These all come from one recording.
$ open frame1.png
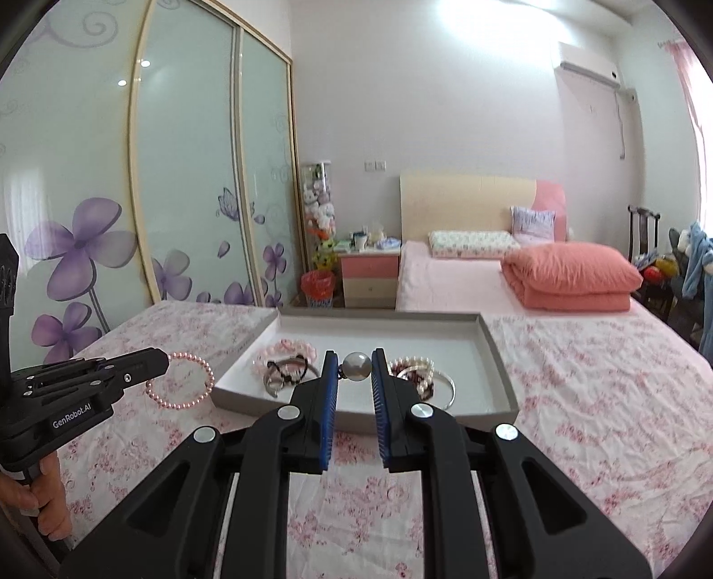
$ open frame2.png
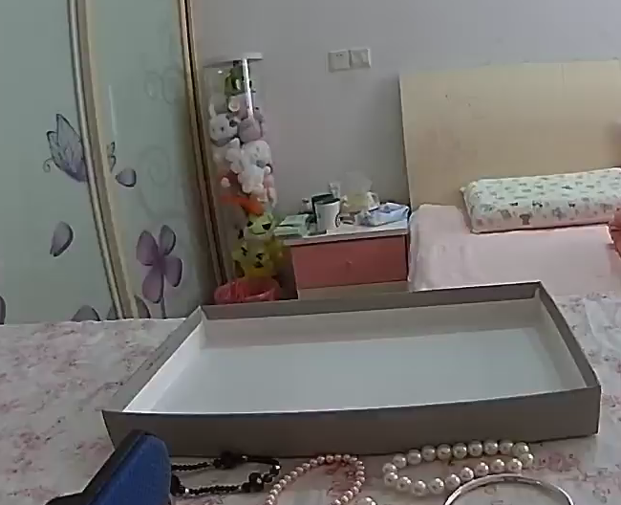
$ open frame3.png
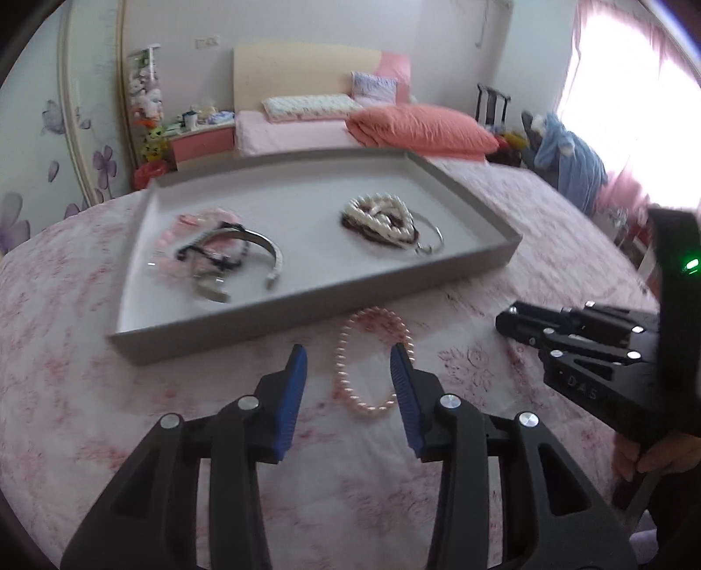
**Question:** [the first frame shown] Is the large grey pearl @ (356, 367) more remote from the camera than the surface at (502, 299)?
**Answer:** no

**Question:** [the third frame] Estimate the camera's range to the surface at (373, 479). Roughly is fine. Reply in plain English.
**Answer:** Roughly 0.11 m.

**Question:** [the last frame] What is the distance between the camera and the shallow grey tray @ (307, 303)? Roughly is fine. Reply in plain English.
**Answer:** About 0.14 m.

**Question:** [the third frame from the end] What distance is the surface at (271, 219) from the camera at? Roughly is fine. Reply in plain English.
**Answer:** Roughly 1.88 m.

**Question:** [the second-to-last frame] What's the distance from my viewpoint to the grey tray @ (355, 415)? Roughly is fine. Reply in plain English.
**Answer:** 0.34 m or so.

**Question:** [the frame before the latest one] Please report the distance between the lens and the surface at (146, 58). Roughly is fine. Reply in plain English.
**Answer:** Close to 2.07 m.

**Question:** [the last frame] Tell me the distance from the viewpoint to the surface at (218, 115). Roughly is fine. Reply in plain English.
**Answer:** About 1.45 m from the camera.

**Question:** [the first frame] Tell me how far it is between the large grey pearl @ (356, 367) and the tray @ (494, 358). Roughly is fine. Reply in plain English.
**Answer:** roughly 0.25 m

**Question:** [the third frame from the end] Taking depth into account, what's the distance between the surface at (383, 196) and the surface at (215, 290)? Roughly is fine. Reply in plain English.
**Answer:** It comes to 1.51 m.

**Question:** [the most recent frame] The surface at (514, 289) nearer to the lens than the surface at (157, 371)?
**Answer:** no

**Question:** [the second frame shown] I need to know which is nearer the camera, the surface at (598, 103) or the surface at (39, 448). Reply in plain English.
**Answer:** The surface at (39, 448) is closer.

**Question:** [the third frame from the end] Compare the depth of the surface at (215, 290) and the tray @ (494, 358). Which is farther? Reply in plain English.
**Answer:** The surface at (215, 290) is further away.

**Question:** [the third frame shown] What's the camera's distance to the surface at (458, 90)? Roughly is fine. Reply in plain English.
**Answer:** The camera is 2.11 m from the surface at (458, 90).

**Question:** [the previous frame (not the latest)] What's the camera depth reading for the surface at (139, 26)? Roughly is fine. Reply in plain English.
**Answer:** Its depth is about 2.01 m.

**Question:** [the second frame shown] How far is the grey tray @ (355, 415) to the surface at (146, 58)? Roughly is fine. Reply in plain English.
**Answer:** Best guess: 2.03 m.

